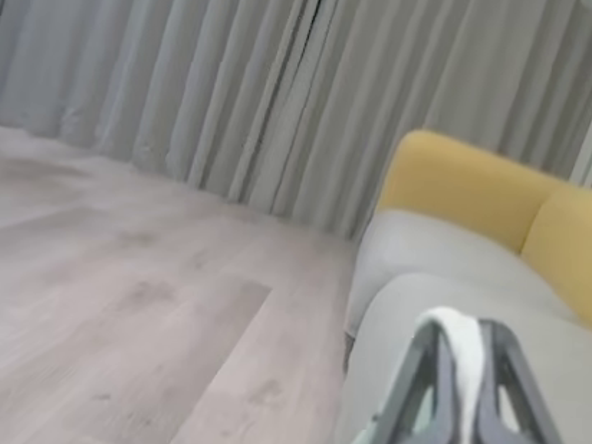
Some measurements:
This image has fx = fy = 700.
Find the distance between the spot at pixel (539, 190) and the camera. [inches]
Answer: 103.7 in
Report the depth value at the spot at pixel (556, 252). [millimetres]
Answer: 2228 mm
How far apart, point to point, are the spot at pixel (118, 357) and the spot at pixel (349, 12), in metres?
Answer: 2.496 m
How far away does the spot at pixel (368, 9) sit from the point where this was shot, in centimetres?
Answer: 353.8 cm
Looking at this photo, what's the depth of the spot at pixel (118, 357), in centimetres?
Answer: 150.7 cm
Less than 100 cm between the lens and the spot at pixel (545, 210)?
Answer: No
